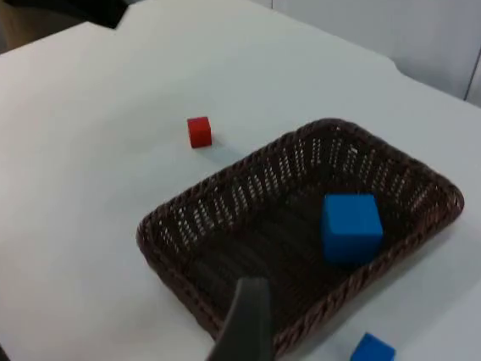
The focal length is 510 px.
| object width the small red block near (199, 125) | 2.9 cm |
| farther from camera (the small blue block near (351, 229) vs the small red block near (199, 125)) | the small red block |
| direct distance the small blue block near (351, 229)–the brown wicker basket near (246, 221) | 12.7 cm |
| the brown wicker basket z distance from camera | 57.6 cm |
